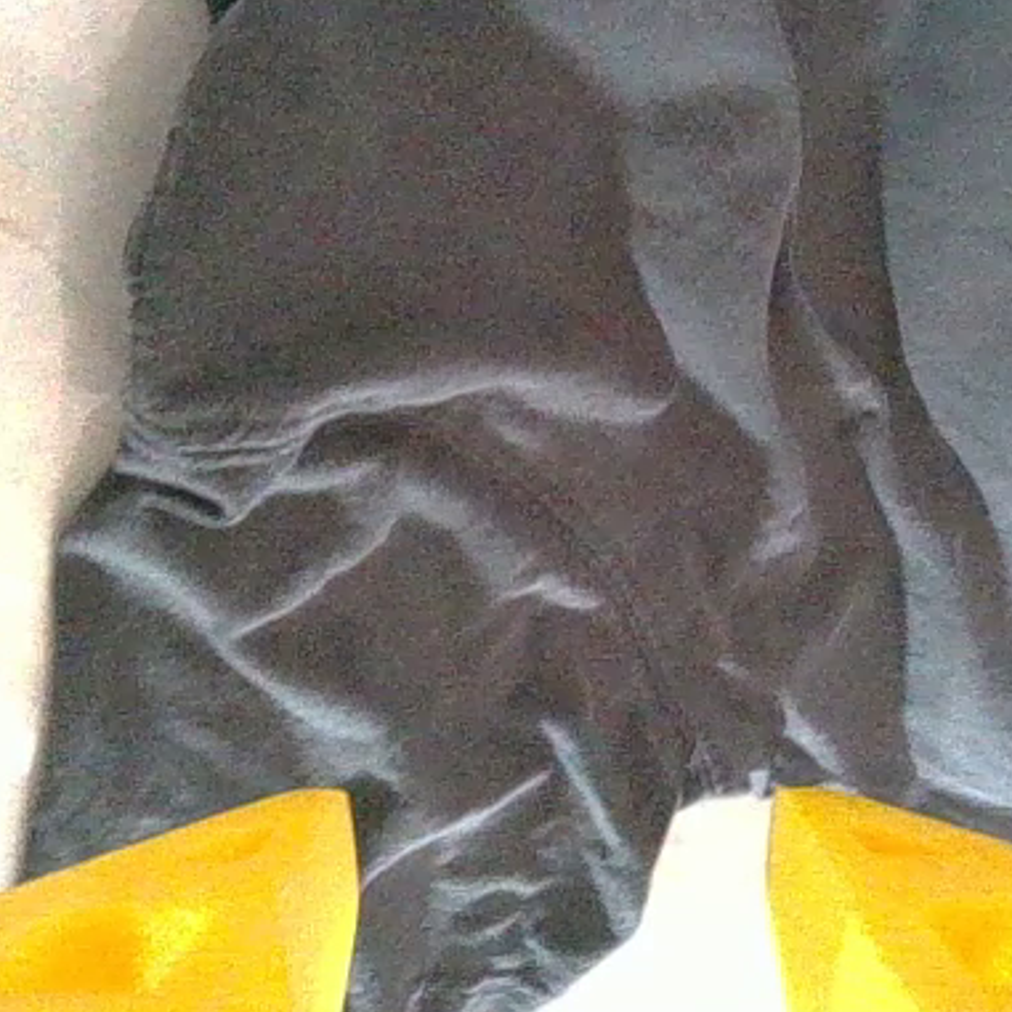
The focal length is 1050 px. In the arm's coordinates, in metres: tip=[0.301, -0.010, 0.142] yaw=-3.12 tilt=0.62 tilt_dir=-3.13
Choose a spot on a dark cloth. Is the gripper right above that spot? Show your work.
Dark cloth: pixel (776, 301)
Where the gripper would land: (163, 415)
Gap right in the picture ≈ 0.151 m
Gap up in the picture ≈ -0.010 m (measured in the arm's xy plane; from this camera angle, the point appears above the landing spot)
Picture right, in the arm's axes = (cos(yaw), sin(yaw)) = (cos(-3.12), sin(-3.12)) = (-1.000, -0.022)
Picture up, in the arm's axes = (-sin(yaw), cos(yaw)) = (0.022, -1.000)
Move = gap right × picture right + gap up × picture up = 0.151 × (-1.000, -0.022) + (-0.010) × (0.022, -1.000) = (-0.151, 0.007) m
Target = tip + move = (0.301, -0.010) + (-0.151, 0.007) = (0.150, -0.003) m
Distance to move = √((-0.151)² + 0.007²) = 0.151 m
Lined up (within 0.02 m)? 0.151 ≥ 0.02, so no
